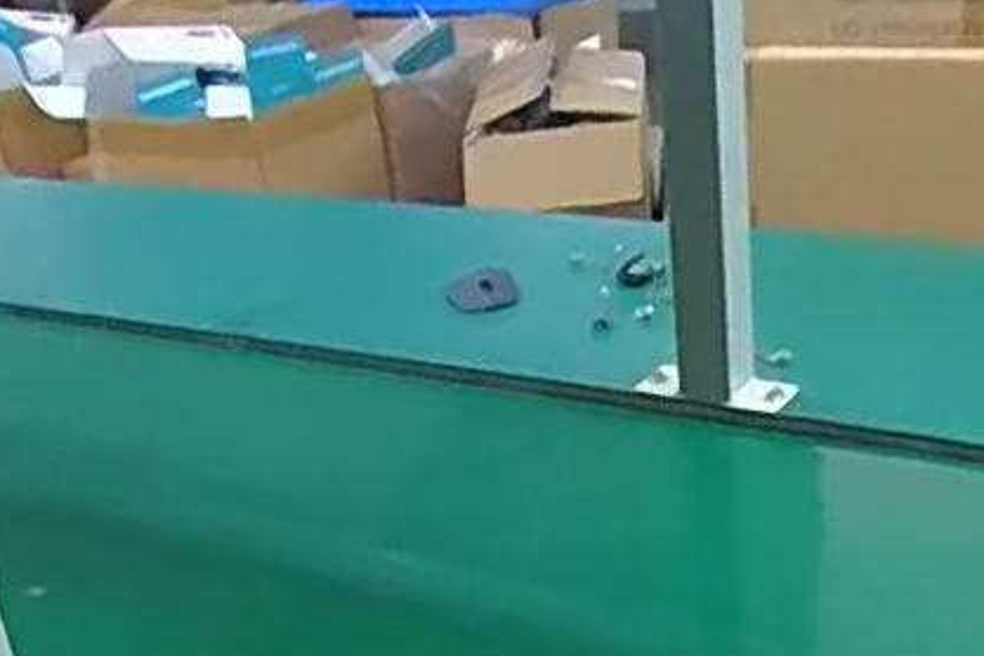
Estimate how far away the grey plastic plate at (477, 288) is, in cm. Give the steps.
Endpoints: (445, 299), (517, 283)
True span ≈ 6.3 cm
Span in the image = √((517 - 445)² + (299 - 283)²) = 74 px
Focal length ≈ 1370 px
Depth = focal length · true span / span in the image = 1370 · 6.3 / 74 = 116.6 cm
